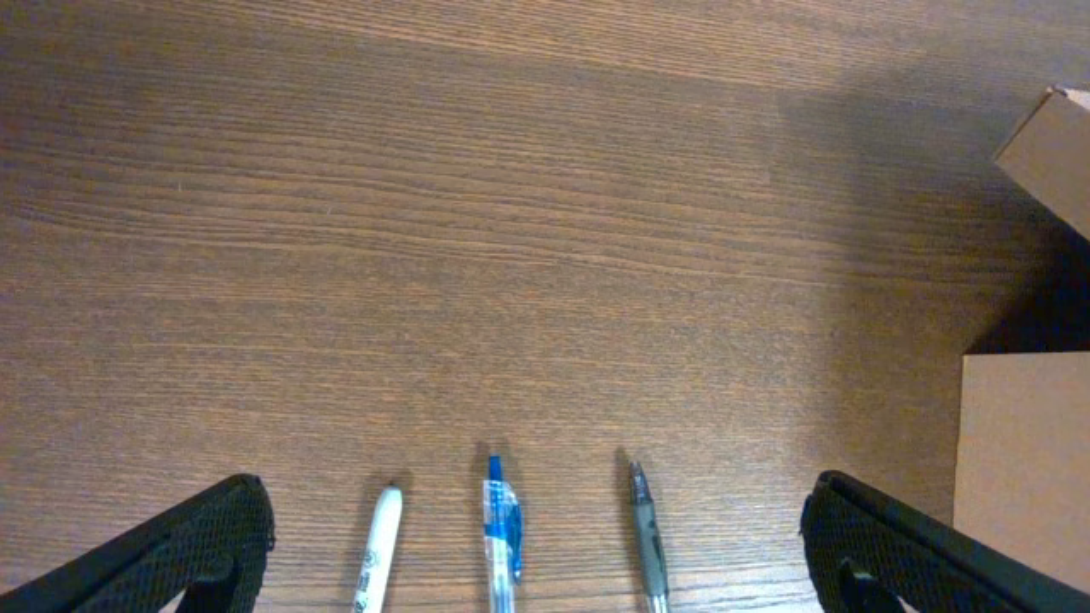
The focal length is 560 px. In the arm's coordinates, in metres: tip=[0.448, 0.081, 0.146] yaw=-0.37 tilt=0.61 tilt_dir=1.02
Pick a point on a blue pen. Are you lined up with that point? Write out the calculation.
Blue pen: at (501, 503)
Where the gripper would land, going straight down: (499, 431)
Gap right in the picture ~ 0.001 m
Gap up in the picture ~ -0.030 m
Picture right, in the arm's axes = (cos(yaw), sin(yaw)) = (cos(-0.37), sin(-0.37)) = (0.932, -0.362)
Picture up, in the arm's axes = (-sin(yaw), cos(yaw)) = (0.362, 0.932)
Move = gap right * picture right + gap up * picture up = 0.001 * (0.932, -0.362) + (-0.030) * (0.362, 0.932) = (-0.010, -0.028) m
Goal = tip + move = (0.448, 0.081) + (-0.010, -0.028) = (0.438, 0.053) m
Length of the move = sqrt((-0.010)**2 + (-0.028)**2) = 0.030 m
Lined up (within 0.02 m)? 0.030 >= 0.02, so no
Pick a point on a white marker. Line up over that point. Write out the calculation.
White marker: at (387, 509)
Where the gripper would land, going straight down: (499, 431)
Gap right in the picture ~ -0.047 m
Gap up in the picture ~ -0.032 m
Picture right, in the arm's axes = (cos(yaw), sin(yaw)) = (cos(-0.37), sin(-0.37)) = (0.932, -0.362)
Picture up, in the arm's axes = (-sin(yaw), cos(yaw)) = (0.362, 0.932)
Move = gap right * picture right + gap up * picture up = -0.047 * (0.932, -0.362) + (-0.032) * (0.362, 0.932) = (-0.055, -0.013) m
Goal = tip + move = (0.448, 0.081) + (-0.055, -0.013) = (0.393, 0.068) m
Length of the move = sqrt((-0.055)**2 + (-0.013)**2) = 0.057 m
Already lined up (within 0.02 m)? 0.057 >= 0.02, so no
